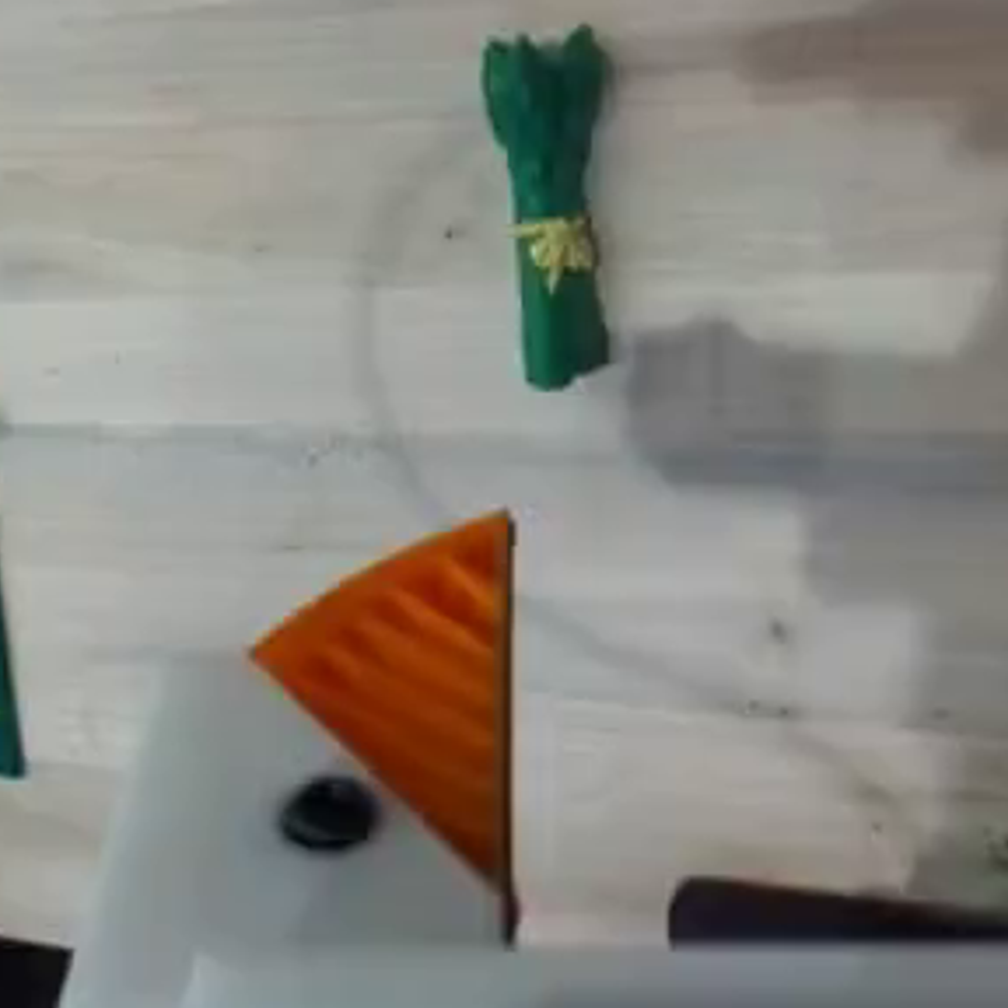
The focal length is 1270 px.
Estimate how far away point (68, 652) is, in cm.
49.9
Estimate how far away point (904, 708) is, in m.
0.390
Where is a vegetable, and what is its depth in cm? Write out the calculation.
Pixel: (551, 204)
Endpoints: (543, 44), (548, 390)
Span in the image = sqrt((548 - 543)**2 + (390 - 44)**2) = 346 px
Actual span ~ 9.7 cm
Distance = focal length * actual span / span in the image = 1270 * 9.7 / 346 = 35.6 cm
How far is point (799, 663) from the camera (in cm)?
39.8
